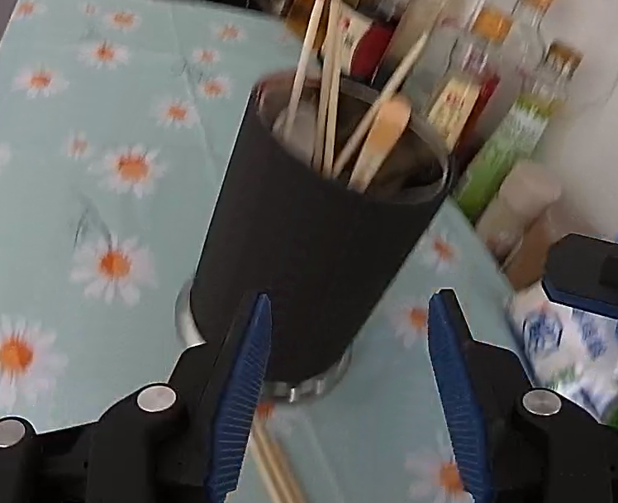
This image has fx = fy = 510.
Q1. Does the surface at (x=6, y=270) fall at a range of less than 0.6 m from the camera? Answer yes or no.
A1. Yes

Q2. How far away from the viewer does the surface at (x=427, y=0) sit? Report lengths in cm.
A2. 53.9 cm

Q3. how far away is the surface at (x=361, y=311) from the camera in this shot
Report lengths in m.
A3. 0.268 m

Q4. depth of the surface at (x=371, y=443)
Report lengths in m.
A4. 0.306 m

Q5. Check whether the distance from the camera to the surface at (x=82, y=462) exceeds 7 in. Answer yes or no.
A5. No

